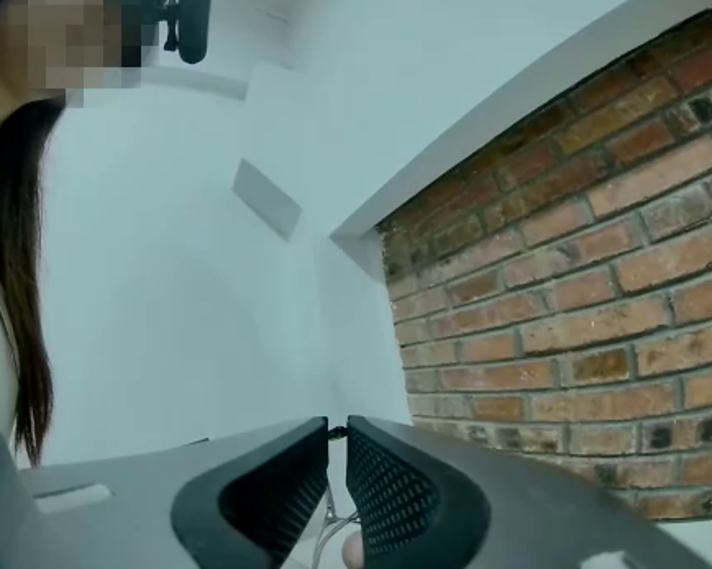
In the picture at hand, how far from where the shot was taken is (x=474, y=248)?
473 mm

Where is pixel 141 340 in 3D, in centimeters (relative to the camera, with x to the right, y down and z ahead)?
(-47.4, 11.9, 43.2)

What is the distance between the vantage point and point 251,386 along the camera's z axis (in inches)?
19.72

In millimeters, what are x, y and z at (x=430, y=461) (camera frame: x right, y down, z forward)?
(24, 56, 67)

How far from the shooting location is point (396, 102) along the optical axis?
0.43m

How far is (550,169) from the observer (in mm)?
348

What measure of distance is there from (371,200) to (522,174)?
11.88 inches

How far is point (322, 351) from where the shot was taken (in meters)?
0.55

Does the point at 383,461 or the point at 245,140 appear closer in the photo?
the point at 383,461

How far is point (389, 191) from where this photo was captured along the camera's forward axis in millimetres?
501

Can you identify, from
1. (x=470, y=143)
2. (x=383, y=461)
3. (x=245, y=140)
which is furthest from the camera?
(x=245, y=140)

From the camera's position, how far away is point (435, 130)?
14.38 inches

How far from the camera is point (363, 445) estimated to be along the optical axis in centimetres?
8.8

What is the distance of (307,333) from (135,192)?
0.63 meters

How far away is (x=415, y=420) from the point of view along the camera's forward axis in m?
0.56

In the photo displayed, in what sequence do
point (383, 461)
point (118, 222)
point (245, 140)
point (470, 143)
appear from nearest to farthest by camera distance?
point (383, 461) → point (470, 143) → point (118, 222) → point (245, 140)

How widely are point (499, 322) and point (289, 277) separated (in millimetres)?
493

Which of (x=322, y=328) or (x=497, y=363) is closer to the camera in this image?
(x=497, y=363)

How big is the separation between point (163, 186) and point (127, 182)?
0.369 ft

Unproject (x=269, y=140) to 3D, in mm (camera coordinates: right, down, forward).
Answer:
(-270, -466, 709)

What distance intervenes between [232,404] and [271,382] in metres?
0.10

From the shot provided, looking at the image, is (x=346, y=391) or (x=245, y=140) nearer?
(x=346, y=391)

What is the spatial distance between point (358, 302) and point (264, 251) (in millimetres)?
280
